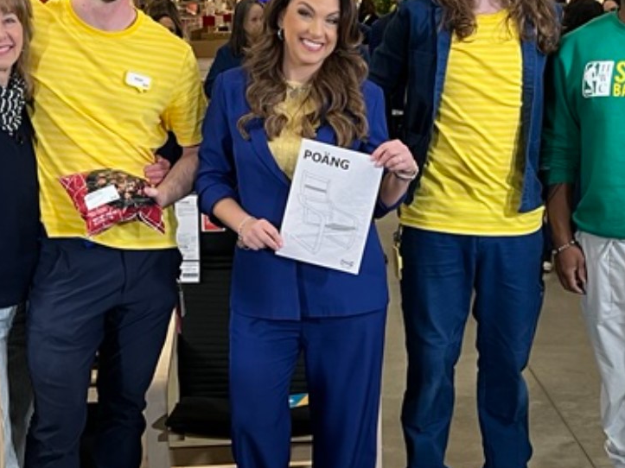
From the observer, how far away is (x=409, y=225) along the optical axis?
3053 mm

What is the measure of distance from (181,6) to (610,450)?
12262mm

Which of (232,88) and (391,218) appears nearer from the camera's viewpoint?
(232,88)

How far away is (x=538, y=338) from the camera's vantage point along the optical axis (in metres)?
5.51

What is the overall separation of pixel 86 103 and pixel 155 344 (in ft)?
1.99

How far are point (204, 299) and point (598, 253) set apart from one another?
120 cm

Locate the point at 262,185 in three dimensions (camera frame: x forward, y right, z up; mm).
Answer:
(2752, -114, 112)

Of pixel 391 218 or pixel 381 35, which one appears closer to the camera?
pixel 381 35

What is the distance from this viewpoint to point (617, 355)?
3114 mm

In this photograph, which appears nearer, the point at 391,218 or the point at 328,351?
the point at 328,351

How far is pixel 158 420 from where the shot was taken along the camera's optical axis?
10.8ft

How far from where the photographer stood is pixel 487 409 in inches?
127

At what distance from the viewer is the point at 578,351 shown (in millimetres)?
5240

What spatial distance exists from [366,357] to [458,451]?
1.32 meters

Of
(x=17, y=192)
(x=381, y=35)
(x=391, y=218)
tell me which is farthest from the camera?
(x=391, y=218)

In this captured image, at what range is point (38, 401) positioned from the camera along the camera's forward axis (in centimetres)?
275

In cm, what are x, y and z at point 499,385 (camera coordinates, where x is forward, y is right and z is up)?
(319, 50, -40)

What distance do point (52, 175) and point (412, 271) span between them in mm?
954

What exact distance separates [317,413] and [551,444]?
1.45 meters

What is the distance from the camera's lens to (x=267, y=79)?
107 inches

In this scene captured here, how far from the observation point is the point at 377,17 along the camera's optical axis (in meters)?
8.72

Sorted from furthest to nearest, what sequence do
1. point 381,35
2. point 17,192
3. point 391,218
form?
point 391,218 > point 381,35 > point 17,192

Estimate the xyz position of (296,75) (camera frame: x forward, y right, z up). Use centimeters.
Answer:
(275, -4, 36)
